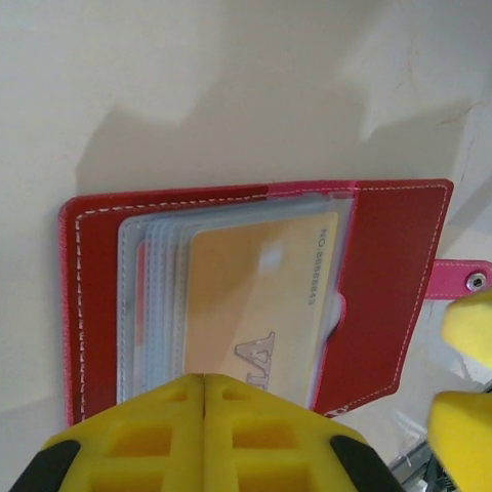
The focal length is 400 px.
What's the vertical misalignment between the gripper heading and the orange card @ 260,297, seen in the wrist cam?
11mm up.

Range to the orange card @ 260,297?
~110mm.

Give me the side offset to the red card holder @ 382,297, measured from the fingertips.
73mm to the right.

